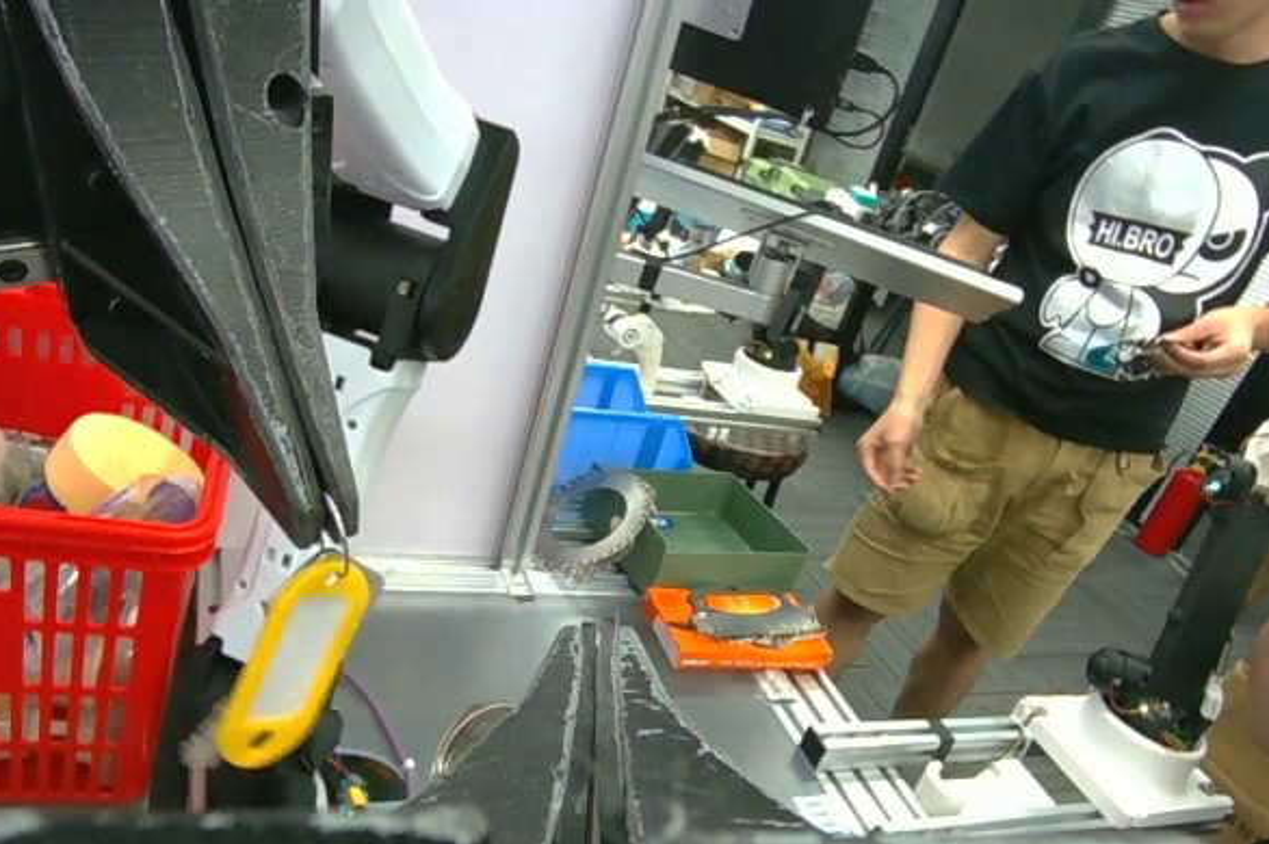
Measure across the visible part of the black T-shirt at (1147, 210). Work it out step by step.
True size ~ 35.8 cm
Edges: (1031, 74), (1227, 304)
Size in pixels = sqrt((1227 - 1031)**2 + (304 - 74)**2) = 302 px
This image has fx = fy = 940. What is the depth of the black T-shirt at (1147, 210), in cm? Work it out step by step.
Depth = focal length * true size / size in pixels = 940 * 35.8 / 302 = 111.4 cm
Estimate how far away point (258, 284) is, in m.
0.170
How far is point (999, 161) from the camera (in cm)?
114.9
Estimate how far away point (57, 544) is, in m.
0.464
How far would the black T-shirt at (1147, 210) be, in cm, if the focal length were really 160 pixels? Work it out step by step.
Depth = focal length * true size / size in pixels = 160 * 35.8 / 302 = 19.0 cm
